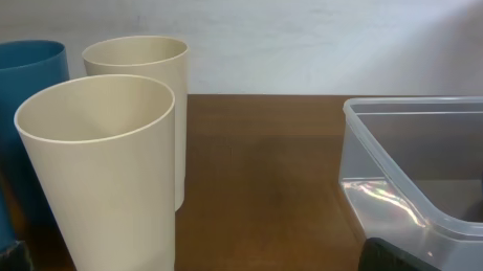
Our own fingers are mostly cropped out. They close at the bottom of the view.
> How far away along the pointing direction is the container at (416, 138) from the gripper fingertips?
26.4 centimetres
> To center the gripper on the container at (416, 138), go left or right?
right
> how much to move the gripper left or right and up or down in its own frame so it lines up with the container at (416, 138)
right: 23.8 centimetres; down: 9.2 centimetres
